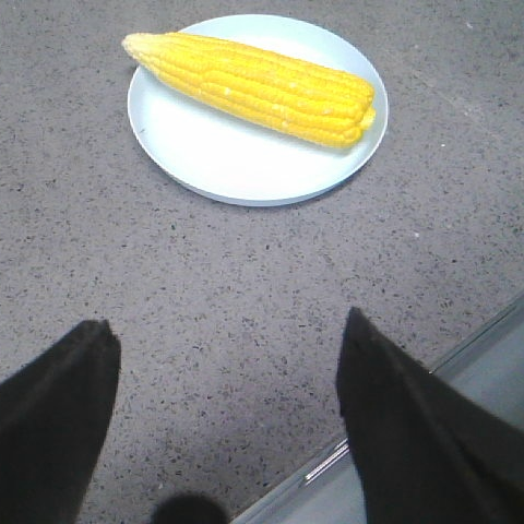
How long is the corn (inches)? Write numbers in words.
Answer:
seven inches
how wide would u say the corn is
Report lengths in inches. Write numbers in words.
Answer:
two inches
